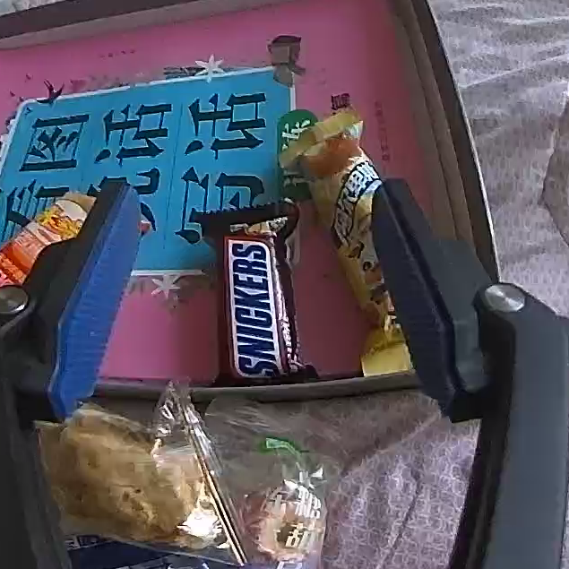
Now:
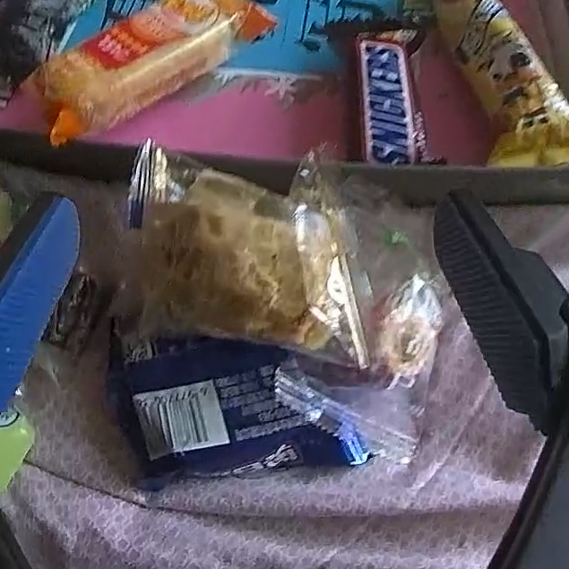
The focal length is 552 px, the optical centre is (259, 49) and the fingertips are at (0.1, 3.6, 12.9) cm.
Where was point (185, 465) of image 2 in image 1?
out of view
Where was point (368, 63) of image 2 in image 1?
[235, 265]
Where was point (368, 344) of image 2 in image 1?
[244, 546]
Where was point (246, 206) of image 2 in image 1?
[118, 440]
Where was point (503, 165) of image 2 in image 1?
[369, 369]
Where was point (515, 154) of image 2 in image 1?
[386, 349]
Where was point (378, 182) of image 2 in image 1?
[244, 400]
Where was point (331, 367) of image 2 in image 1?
[215, 564]
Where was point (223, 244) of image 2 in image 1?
[99, 477]
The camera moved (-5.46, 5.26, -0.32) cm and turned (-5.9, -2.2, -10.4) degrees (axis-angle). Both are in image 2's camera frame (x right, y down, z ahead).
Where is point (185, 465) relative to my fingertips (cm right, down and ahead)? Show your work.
Same point in image 1: out of view, so can't triangulate
Depth: about 12.1 cm
Right of the camera: about -2.1 cm
Down from the camera: about 11.7 cm
From the fingertips = (right, down, depth) - fingertips = (-2.1, 11.7, 12.1) - (0.1, 3.6, 12.9) = (-2.2, 8.1, -0.8) cm
Between the fingers? no
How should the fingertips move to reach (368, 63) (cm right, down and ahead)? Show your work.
Same point in image 1: (235, 265)
Lens distortion: significant, but it mostly cancels in the depth
Corrected for the turn = (235, 265) rotated by (5.9, 2.2, 10.4) degrees = (224, 196)
Parallax in x = 224 - 368 = -144 px
Pixels from centre = 224 - 259 = -35 px
Depth = (focal length * move right - pixels from centre * move ahead) / parallax = (552 * (-5.46) - (-35) * (-0.32)) / (-144) = (-3013.92 - 11.2) / (-144) = -3025.12 / (-144) = 21.0 cm
Right of the camera = (x - centre x) * depth / focal length = (368 - 259) * 21.0 / 552 = 4.1 cm
Down from the camera = (y - centre y) * depth / focal length = (63 - 49) * 21.0 / 552 = 0.5 cm
From the fingertips = (right, down, depth) - fingertips = (4.1, 0.5, 21.0) - (0.1, 3.6, 12.9) = (4.0, -3.1, 8.1) cm
Between the fingers? no
